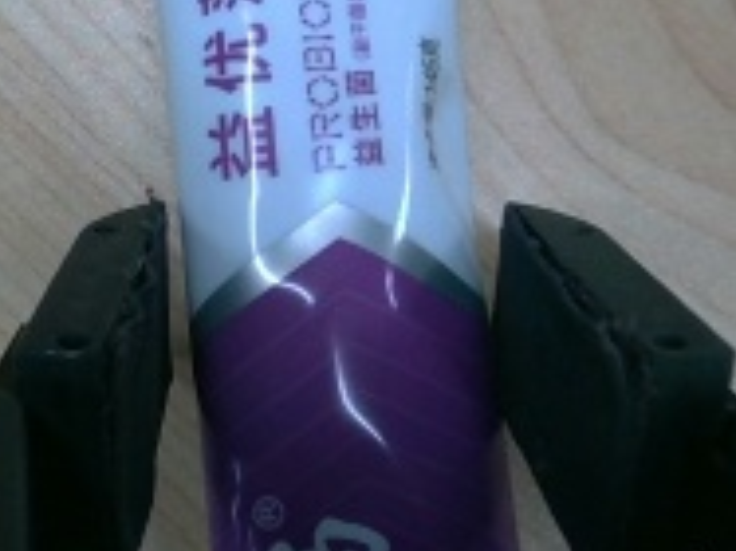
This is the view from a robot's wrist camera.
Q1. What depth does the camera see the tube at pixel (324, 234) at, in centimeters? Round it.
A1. 10 centimeters, roughly.

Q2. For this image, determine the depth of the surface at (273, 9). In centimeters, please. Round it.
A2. Estimated at 10 centimeters.

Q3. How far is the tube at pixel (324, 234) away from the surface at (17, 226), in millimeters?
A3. My estimate is 45 millimeters.

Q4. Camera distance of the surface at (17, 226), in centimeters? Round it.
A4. I'd estimate 11 centimeters.

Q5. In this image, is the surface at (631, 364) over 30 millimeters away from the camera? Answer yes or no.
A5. yes

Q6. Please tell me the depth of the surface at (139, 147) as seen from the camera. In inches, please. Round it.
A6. Roughly 4 inches from the viewpoint.

